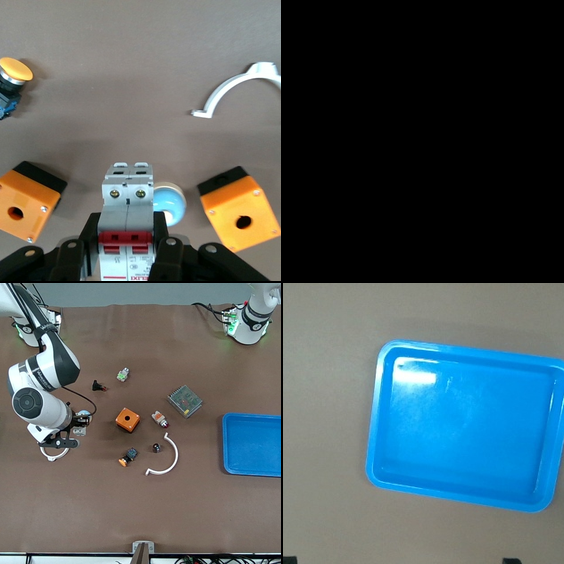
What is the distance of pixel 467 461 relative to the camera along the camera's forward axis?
63.1 cm

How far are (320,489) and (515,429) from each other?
386mm

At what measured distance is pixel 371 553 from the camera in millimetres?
664

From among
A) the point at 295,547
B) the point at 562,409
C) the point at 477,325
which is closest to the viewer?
the point at 562,409

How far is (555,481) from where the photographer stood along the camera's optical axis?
58.4 cm

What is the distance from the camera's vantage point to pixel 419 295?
623 mm

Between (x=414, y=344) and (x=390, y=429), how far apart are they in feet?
0.524

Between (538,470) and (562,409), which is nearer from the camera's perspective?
(562,409)

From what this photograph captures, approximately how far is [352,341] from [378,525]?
0.349 m

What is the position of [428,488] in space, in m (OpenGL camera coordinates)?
(0.008, -0.118, -0.619)

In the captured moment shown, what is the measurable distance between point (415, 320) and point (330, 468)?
1.037 feet

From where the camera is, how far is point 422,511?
25.47 inches

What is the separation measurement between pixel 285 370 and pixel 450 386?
31.4cm

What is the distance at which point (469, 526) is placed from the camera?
63.9 cm

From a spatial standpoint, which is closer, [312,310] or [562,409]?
[562,409]

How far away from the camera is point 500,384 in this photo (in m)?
0.616

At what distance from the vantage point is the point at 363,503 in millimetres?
659

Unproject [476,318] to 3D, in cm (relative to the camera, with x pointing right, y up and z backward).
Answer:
(9.3, 18.2, -61.4)

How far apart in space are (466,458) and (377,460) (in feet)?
0.537

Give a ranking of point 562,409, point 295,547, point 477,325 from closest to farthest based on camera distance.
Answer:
point 562,409, point 477,325, point 295,547

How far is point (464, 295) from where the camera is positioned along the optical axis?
2.016 ft

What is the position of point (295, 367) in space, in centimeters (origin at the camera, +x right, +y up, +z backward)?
(-24.2, 10.5, -65.6)

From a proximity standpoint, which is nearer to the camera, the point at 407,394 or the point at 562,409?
the point at 562,409
